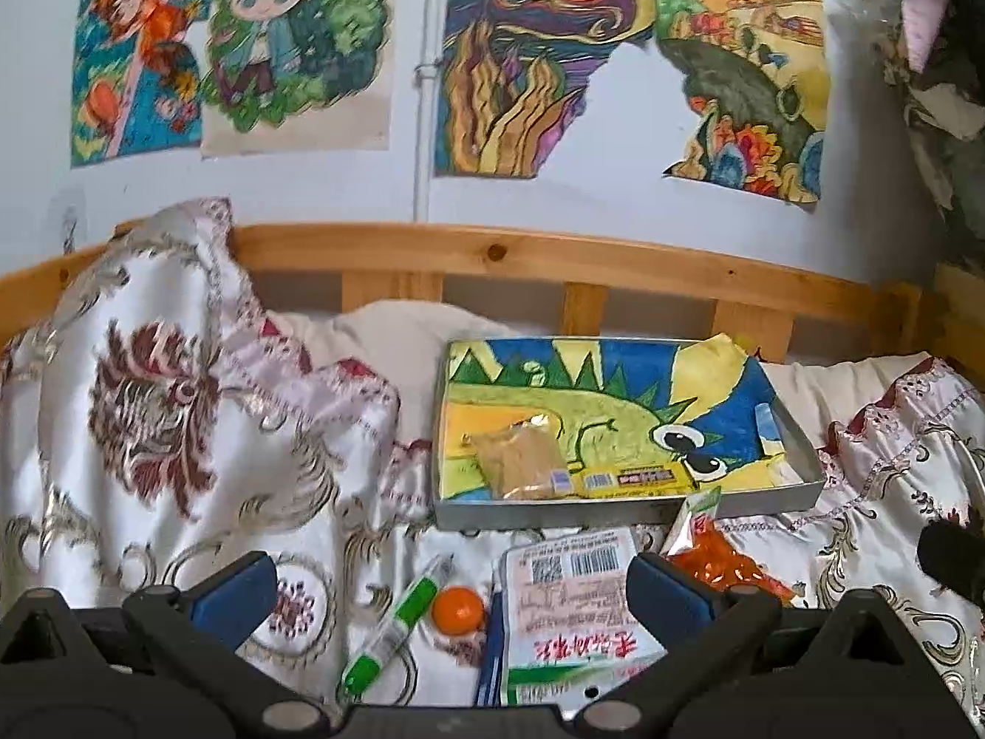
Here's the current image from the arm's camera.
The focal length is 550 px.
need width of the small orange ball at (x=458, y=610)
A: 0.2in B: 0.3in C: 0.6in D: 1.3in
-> D: 1.3in
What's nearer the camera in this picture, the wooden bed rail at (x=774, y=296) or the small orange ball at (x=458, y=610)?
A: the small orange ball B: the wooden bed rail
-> A: the small orange ball
